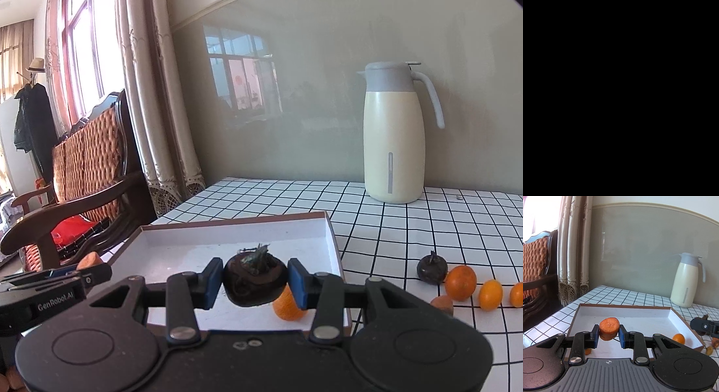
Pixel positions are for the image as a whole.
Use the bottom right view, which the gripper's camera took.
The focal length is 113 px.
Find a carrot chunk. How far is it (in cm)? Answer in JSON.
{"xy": [609, 328], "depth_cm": 13.8}
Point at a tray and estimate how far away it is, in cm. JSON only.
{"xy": [678, 316], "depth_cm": 32.8}
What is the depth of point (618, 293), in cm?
60.2
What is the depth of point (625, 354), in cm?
23.7
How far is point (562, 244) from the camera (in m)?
0.569
